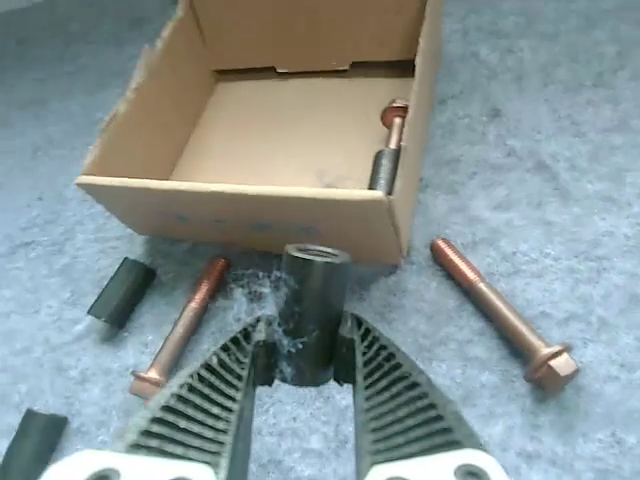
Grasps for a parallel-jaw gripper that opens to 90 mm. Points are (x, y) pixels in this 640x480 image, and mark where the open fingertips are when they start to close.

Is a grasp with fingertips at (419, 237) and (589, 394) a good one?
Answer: No

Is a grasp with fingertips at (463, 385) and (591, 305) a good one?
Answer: Yes

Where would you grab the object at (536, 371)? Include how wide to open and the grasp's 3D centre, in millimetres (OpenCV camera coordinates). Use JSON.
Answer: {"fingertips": [[460, 330], [524, 281]], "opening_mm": 33, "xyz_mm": [65, 26, 182]}

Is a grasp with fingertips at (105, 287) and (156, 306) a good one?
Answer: Yes

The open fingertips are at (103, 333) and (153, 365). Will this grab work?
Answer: No

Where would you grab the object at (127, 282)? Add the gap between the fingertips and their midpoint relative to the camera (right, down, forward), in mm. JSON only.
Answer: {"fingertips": [[86, 290], [179, 300]], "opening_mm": 60, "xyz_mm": [-104, 28, 234]}

